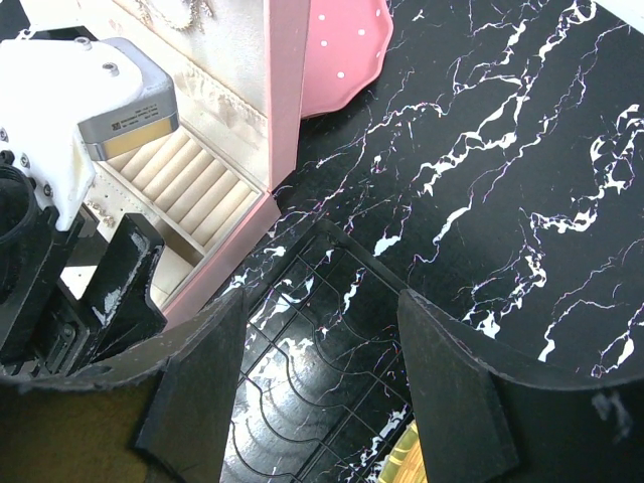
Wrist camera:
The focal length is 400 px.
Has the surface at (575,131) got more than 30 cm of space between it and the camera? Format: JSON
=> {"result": true}
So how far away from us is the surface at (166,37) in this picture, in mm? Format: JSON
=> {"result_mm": 244}
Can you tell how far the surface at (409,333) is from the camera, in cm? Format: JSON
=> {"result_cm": 13.1}
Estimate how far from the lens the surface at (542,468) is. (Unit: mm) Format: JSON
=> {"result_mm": 57}
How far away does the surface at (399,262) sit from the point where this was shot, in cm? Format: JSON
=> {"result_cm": 37.2}
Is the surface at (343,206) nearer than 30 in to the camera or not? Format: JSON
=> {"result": true}
